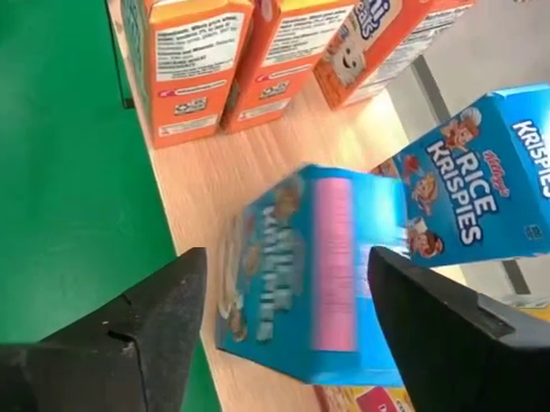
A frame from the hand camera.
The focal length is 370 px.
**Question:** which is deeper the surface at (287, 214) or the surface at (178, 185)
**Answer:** The surface at (178, 185)

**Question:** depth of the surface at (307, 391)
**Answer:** 9.0 in

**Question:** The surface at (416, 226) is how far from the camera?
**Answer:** 9.0 in

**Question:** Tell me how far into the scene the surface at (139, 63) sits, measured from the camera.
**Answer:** 7.4 in

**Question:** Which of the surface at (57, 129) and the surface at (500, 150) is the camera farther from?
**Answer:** The surface at (57, 129)

